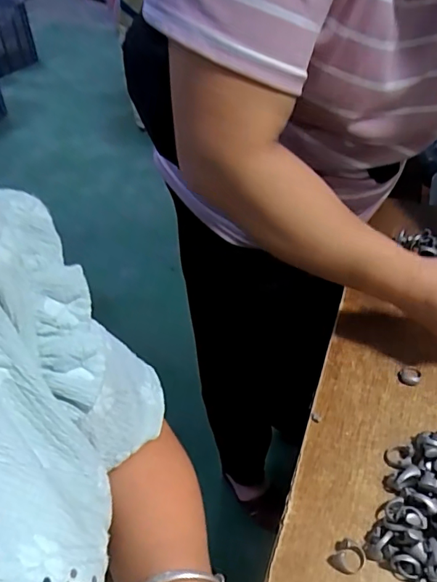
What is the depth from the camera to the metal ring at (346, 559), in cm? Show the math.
Edge pixels: (333, 550), (363, 567)
Physical size across the view: about 2.7 cm
Apparent size = sqrt((363 - 333)^2 + (567 - 550)^2) = 34 px
Focal length: about 490 px
Distance = focal length * physical size / apparent size = 490 * 2.7 / 34 = 38.9 cm
